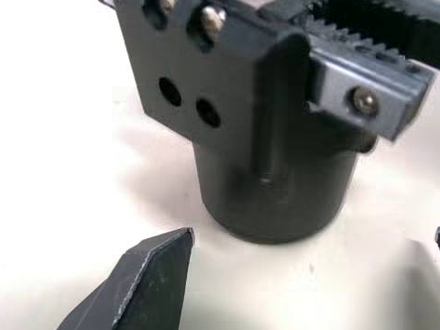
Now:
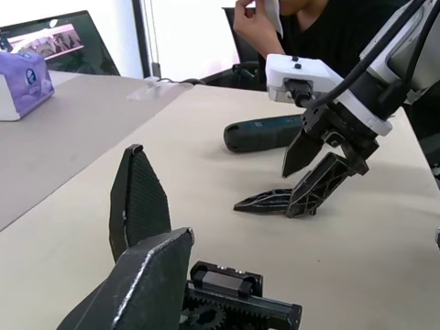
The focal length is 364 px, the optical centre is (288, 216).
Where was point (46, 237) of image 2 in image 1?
out of view
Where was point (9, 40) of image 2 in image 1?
out of view
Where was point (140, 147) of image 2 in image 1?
out of view
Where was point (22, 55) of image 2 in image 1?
out of view
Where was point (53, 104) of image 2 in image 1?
out of view
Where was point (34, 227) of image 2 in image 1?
out of view
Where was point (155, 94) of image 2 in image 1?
out of view
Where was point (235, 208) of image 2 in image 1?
out of view
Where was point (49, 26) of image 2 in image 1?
out of view
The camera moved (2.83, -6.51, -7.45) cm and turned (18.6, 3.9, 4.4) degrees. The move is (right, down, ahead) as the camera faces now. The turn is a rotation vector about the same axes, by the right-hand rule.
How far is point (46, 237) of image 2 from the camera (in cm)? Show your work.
In image 1: out of view, so can't triangulate
Depth: about 30.5 cm
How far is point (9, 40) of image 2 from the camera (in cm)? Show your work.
In image 1: out of view, so can't triangulate
Depth: about 89.3 cm
